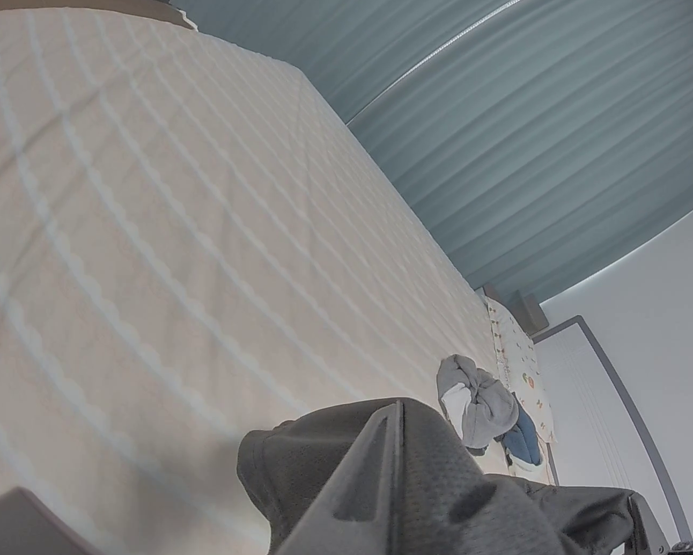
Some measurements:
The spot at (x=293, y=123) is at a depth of 0.76m.
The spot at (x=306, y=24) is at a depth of 1.23m.
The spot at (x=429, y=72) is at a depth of 1.19m.
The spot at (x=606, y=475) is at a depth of 0.63m.
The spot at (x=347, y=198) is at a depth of 0.77m.
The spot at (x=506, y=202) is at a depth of 1.40m.
